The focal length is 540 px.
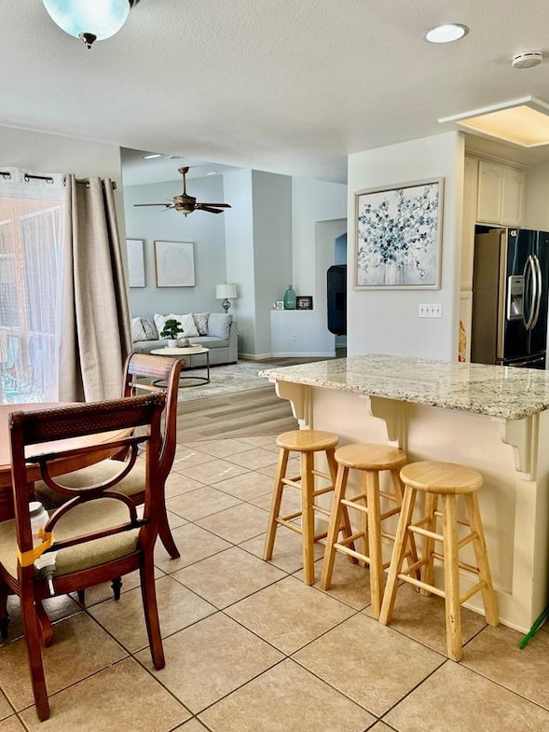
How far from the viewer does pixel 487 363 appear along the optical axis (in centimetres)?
452

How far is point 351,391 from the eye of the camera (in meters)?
2.15

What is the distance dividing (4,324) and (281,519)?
256 cm

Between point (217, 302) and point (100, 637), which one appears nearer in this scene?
point (100, 637)

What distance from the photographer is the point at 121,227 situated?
437 centimetres

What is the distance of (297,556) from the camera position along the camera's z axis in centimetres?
263

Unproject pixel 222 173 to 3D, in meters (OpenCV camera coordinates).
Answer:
(-0.87, -3.21, 8.91)

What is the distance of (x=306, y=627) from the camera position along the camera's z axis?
6.80 feet

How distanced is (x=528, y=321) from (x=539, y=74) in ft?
7.80

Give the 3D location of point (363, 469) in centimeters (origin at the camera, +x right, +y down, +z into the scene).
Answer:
(35, 40, 210)

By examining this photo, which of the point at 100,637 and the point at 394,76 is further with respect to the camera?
the point at 394,76

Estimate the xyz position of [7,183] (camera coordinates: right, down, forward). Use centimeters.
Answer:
(-187, -128, 374)

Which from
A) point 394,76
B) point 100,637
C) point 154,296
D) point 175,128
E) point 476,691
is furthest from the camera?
point 154,296

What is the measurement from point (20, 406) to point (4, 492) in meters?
0.74

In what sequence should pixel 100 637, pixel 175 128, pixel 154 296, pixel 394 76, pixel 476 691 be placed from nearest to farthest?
pixel 476 691
pixel 100 637
pixel 394 76
pixel 175 128
pixel 154 296

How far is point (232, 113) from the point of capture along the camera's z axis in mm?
3466

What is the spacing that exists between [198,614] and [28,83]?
9.29 feet

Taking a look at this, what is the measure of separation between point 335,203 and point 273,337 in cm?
246

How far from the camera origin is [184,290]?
9.25 meters

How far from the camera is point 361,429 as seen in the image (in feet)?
8.38

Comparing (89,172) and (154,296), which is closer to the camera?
(89,172)

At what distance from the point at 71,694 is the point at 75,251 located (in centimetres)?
309

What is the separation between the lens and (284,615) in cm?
215
